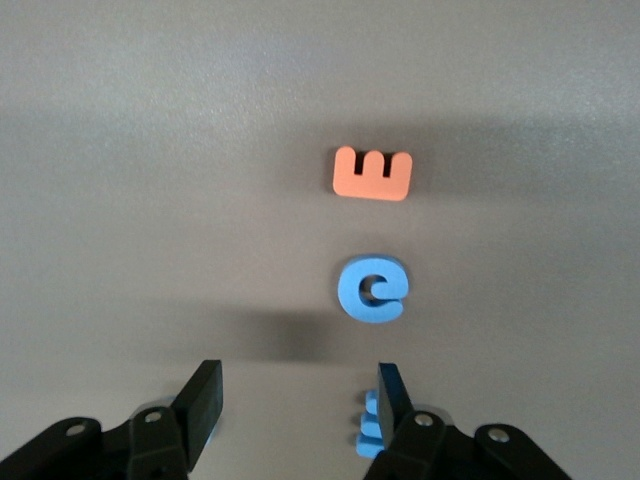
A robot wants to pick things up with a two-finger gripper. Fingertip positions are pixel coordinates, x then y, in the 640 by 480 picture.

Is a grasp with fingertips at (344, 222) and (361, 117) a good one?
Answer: Yes

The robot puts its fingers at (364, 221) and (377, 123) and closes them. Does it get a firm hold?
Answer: Yes

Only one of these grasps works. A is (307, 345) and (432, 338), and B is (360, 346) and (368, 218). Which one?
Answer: B

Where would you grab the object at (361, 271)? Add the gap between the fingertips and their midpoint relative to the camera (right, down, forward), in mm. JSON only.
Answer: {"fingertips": [[316, 296], [430, 274]], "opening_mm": 54, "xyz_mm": [23, 19, 181]}

